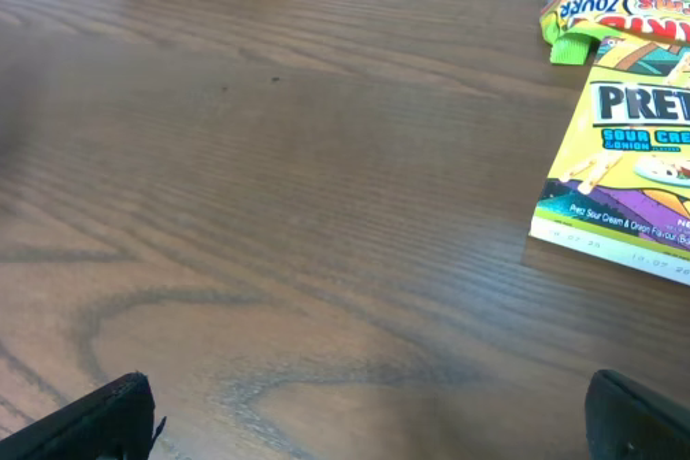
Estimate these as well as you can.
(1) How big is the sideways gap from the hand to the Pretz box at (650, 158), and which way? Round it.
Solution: right by 0.13 m
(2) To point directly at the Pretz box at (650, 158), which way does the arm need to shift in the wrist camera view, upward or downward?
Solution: up
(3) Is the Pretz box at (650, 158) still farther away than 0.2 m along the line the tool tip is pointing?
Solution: no
